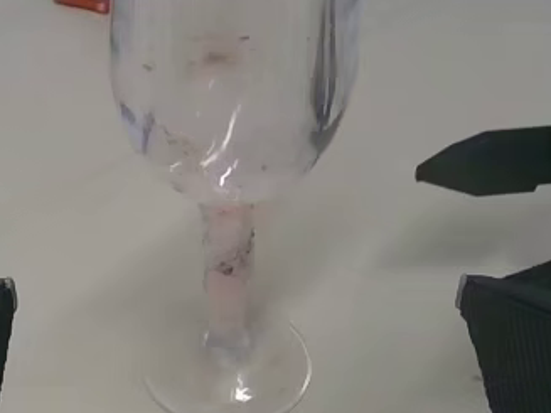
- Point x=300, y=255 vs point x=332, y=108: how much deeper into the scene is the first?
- 5.5 inches
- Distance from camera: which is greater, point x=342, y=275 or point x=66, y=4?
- Point x=66, y=4
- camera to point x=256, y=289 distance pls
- 11.9 inches
